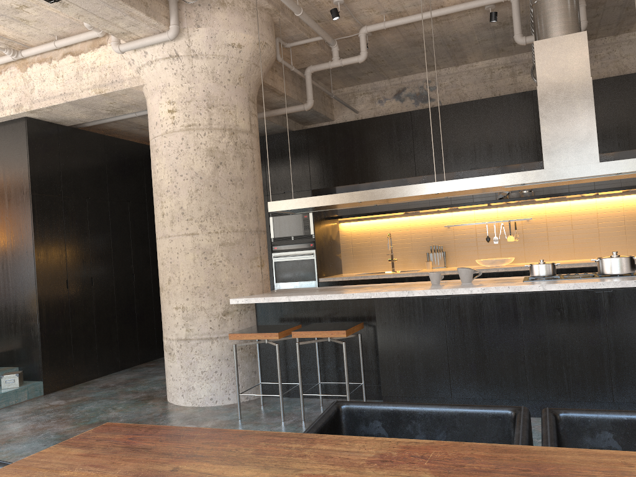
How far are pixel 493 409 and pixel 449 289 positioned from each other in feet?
7.78

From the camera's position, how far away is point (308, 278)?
7.58 meters

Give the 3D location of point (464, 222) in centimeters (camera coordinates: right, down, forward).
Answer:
(207, -23, 778)

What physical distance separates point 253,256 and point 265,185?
279 centimetres

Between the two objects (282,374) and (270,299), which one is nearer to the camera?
(270,299)

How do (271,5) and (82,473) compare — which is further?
(271,5)

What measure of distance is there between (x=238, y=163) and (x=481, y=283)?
2.42m

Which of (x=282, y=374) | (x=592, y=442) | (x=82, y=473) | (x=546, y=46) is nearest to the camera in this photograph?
(x=82, y=473)

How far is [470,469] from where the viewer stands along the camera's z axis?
130 centimetres

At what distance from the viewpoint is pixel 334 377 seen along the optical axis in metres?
4.87

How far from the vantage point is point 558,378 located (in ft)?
12.7

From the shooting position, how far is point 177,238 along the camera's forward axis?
5031 millimetres

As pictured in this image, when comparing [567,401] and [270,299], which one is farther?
[270,299]

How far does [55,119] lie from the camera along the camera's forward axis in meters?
6.19

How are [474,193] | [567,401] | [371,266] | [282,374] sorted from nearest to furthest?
[567,401] < [474,193] < [282,374] < [371,266]

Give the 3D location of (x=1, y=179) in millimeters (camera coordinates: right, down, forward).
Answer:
(-3519, -660, 6124)

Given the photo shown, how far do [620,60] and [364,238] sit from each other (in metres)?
4.12

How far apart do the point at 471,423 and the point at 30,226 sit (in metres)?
5.53

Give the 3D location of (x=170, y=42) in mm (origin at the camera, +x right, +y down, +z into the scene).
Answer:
(-1303, -1730, 4864)

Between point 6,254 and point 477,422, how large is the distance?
5843mm

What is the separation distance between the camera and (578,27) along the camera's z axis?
13.7 ft

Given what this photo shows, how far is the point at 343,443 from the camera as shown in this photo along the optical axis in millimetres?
1544

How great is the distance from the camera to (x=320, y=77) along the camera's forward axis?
7891 mm
